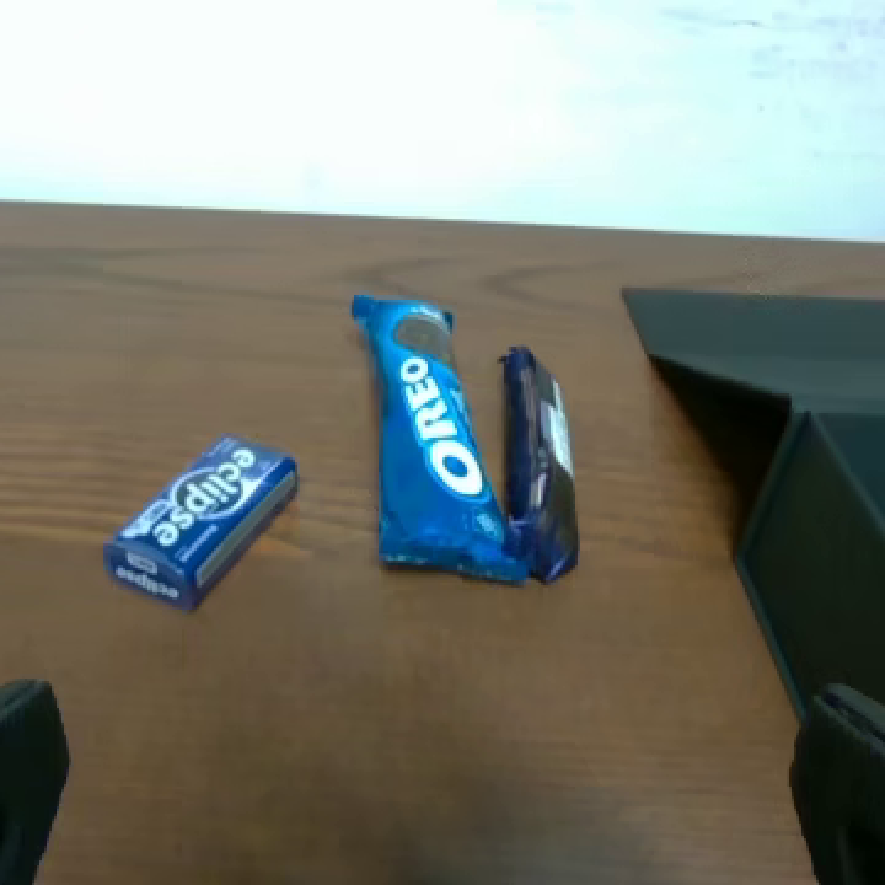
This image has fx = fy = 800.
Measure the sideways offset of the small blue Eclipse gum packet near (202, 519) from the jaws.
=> 8.5 cm to the left, roughly.
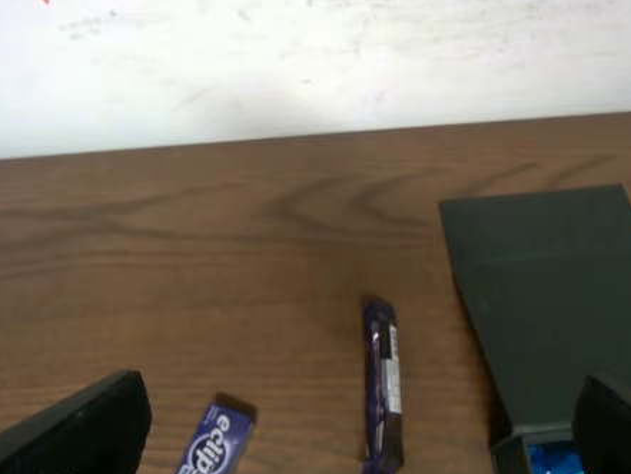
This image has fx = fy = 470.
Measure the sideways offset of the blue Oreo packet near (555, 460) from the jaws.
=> 14.2 cm to the right, roughly.
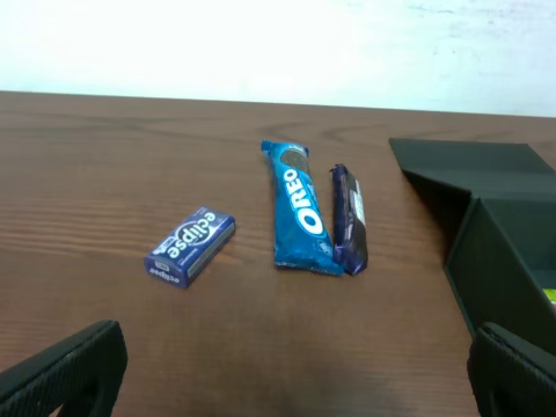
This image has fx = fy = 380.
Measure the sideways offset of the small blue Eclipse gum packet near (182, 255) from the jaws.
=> 8.9 cm to the left, roughly.
